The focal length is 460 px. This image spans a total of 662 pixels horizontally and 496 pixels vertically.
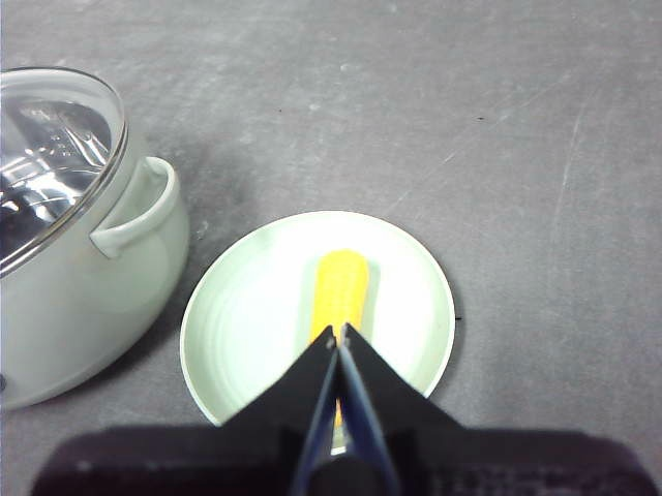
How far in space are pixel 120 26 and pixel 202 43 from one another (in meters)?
0.174

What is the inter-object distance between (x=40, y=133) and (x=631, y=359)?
495mm

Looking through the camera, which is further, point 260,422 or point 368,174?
point 368,174

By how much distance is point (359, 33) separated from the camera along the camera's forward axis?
0.639 metres

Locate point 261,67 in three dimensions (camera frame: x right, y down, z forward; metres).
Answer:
(-0.102, -0.235, 0.613)

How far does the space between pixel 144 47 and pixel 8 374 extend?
0.551 m

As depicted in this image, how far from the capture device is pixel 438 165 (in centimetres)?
46.1

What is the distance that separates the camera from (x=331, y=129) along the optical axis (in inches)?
20.32

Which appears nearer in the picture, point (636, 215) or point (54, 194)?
point (636, 215)

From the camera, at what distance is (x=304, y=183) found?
468 millimetres

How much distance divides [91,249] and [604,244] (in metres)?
0.377

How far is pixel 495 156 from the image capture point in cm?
45.8

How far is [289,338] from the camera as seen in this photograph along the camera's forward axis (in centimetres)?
35.7

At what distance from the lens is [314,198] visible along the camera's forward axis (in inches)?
17.82

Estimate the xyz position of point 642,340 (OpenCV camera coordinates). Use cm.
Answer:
(21.3, 6.6, 32.8)

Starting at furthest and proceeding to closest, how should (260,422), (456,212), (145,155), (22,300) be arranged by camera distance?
(456,212), (145,155), (22,300), (260,422)

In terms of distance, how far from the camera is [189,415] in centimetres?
33.3

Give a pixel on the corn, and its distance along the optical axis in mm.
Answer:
(341, 283), 339 mm
